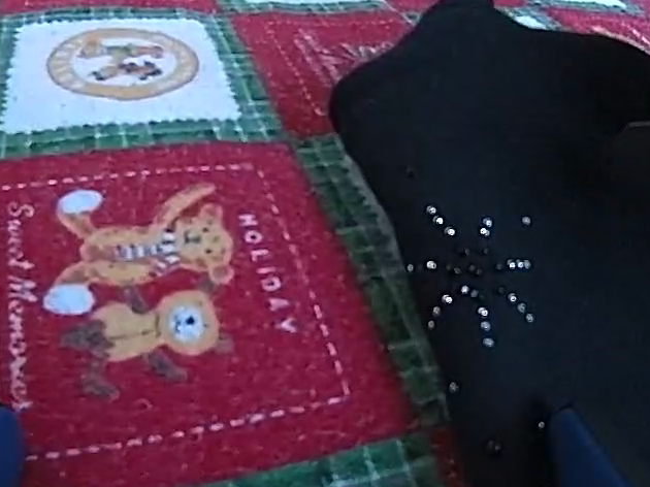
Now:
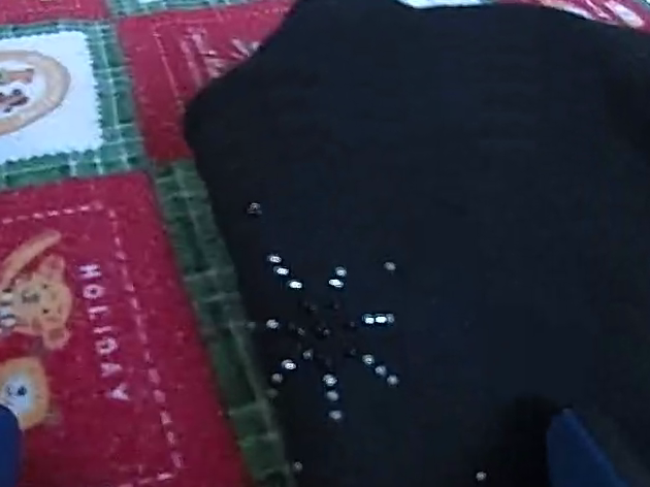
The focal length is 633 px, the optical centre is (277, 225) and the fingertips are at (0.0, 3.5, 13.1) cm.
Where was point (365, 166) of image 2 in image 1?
[499, 144]
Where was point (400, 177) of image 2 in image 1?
[529, 156]
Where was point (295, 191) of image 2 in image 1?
[444, 158]
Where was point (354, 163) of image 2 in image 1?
[490, 141]
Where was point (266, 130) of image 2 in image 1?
[413, 109]
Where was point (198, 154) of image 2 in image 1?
[343, 128]
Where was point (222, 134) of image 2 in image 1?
[371, 111]
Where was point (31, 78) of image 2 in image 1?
[160, 54]
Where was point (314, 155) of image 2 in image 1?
[456, 131]
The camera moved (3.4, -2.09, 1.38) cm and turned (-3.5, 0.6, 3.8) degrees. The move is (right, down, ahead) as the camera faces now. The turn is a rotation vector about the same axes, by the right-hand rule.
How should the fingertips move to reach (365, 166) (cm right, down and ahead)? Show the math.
In image 1: (499, 144)
Lens distortion: too large to triangulate
Estimated depth ≈ 14.1 cm
Right of the camera = (x − centre x) × depth ÷ focal length = (365 − 277) × 14.1 ÷ 633 = 2.0 cm
Down from the camera = (y − centre y) × depth ÷ focal length = (166 − 225) × 14.1 ÷ 633 = -1.3 cm
From the fingertips = (right, down, depth) − fingertips = (2.0, -1.3, 14.1) − (0.0, 3.5, 13.1) = (2.0, -4.8, 1.0) cm
Would the fingertips close on that exact spot? no
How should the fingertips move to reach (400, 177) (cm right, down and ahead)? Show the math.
In image 1: (529, 156)
Lens distortion: too large to triangulate
Estimated depth ≈ 13.9 cm
Right of the camera = (x − centre x) × depth ÷ focal length = (400 − 277) × 13.9 ÷ 633 = 2.7 cm
Down from the camera = (y − centre y) × depth ÷ focal length = (177 − 225) × 13.9 ÷ 633 = -1.1 cm
From the fingertips = (right, down, depth) − fingertips = (2.7, -1.1, 13.9) − (0.0, 3.5, 13.1) = (2.7, -4.6, 0.8) cm
Would the fingertips close on that exact spot? no
